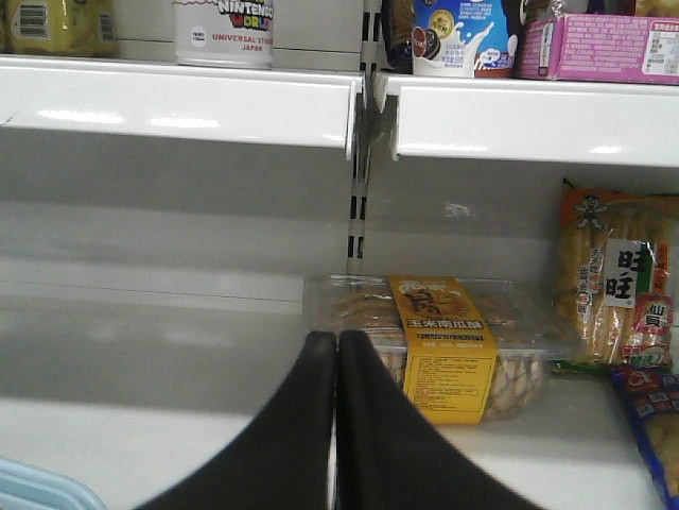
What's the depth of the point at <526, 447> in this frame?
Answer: Maybe 17.7in.
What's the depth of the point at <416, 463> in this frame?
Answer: Maybe 2.7in.
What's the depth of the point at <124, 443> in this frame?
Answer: Maybe 17.3in.
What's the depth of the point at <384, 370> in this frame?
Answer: Maybe 3.8in.
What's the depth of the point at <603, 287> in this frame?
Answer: Maybe 21.8in.
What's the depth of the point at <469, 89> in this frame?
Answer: Maybe 8.4in.
